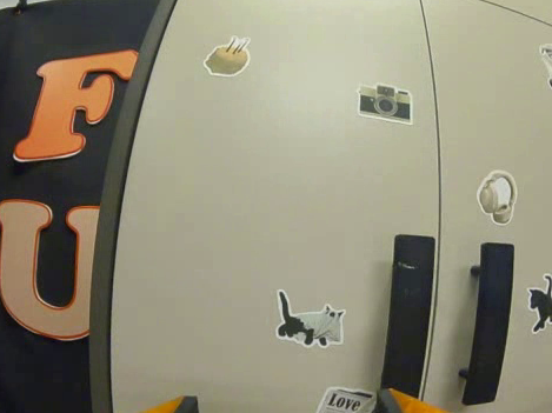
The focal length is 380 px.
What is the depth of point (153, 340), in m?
0.28
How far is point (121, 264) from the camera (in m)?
0.28
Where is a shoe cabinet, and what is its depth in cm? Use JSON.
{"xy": [288, 270], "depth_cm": 29.5}
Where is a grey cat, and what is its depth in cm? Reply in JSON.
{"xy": [310, 322], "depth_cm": 29.1}
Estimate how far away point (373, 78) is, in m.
0.32
